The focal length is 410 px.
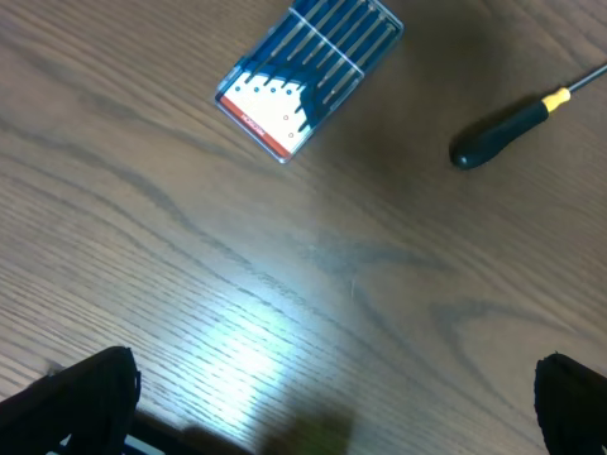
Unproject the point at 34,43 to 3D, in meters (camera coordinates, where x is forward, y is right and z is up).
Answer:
(0.309, -0.192, 0.132)

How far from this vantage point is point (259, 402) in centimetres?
30.6

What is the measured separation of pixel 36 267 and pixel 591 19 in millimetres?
451

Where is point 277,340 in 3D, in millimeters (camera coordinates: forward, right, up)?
(305, -19, -83)

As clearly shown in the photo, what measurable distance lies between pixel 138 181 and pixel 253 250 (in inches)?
3.82

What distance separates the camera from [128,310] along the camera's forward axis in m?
0.31

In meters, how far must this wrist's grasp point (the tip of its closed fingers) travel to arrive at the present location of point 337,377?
0.22

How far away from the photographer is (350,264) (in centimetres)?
30.2

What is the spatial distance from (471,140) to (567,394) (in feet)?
0.77

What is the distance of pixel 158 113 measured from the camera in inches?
12.05

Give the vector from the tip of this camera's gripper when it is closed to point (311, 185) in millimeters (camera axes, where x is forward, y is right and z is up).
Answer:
(207, -1, 65)

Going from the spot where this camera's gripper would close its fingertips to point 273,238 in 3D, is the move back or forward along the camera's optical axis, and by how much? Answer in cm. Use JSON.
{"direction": "forward", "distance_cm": 20.9}

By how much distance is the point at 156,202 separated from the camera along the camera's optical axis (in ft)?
1.01

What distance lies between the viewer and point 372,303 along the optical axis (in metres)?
0.30

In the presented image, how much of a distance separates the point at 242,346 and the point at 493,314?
0.19m

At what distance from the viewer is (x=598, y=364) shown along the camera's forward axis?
0.29m

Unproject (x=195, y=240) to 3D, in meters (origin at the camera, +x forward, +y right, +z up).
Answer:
(0.306, -0.078, -0.010)

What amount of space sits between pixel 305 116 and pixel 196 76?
0.277 feet

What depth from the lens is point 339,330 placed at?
11.92 inches

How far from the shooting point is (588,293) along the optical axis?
0.964 ft

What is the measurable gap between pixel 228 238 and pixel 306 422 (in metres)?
0.15

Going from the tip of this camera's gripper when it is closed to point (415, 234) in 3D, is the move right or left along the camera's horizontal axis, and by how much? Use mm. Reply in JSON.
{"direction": "right", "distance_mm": 76}
